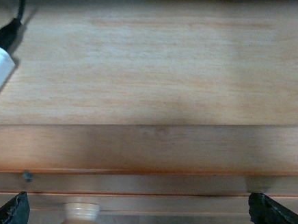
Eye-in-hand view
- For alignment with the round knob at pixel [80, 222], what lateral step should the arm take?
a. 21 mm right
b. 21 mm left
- b
